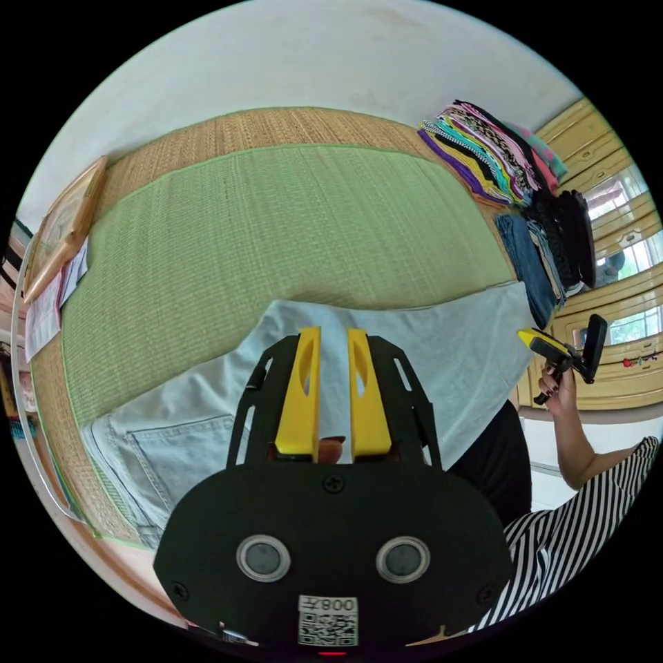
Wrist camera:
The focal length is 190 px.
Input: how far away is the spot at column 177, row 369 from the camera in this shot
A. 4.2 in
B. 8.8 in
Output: B. 8.8 in
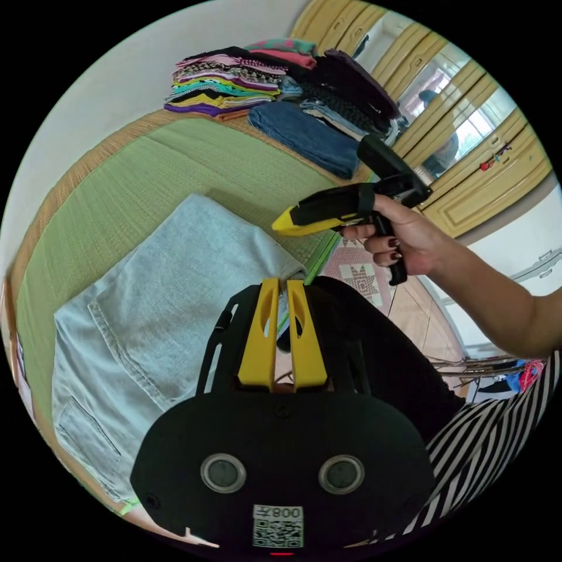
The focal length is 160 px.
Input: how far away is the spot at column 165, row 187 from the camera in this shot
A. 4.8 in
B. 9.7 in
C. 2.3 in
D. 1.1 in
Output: B. 9.7 in
